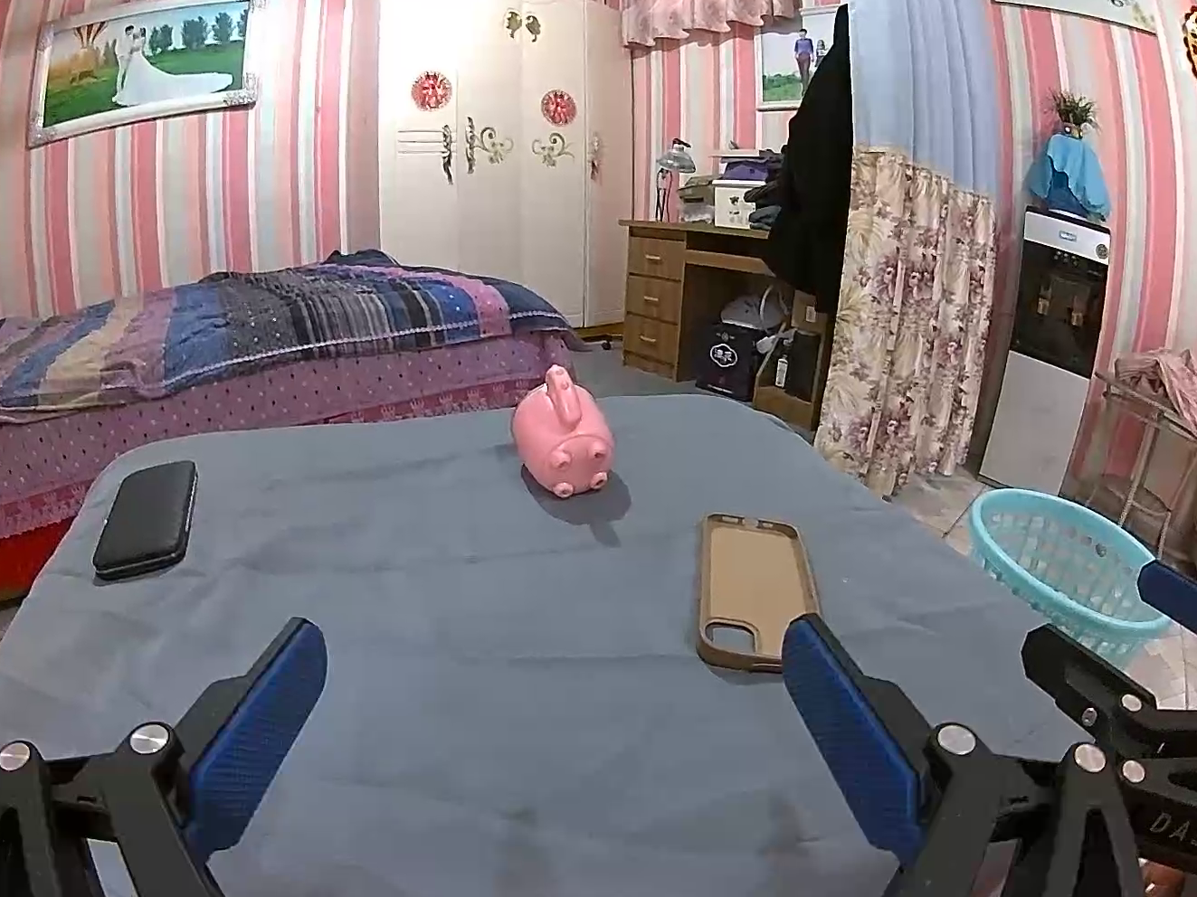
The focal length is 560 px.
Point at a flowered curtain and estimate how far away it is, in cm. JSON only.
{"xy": [903, 318], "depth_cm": 115.0}
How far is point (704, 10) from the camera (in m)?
2.139
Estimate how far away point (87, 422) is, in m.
0.859
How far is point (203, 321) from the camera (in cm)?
109.2
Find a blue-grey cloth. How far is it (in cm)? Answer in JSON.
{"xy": [461, 704], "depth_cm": 25.2}
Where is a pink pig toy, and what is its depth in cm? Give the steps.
Pixel: (562, 432)
Endpoints: (542, 379), (582, 494)
Size in the image = sqrt((582 - 542)**2 + (494 - 379)**2) = 122 px
Physical size ~ 9.9 cm
Distance from the camera = focal length * physical size / size in the image = 560 * 9.9 / 122 = 45.4 cm
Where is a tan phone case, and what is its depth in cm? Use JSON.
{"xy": [751, 587], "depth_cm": 33.3}
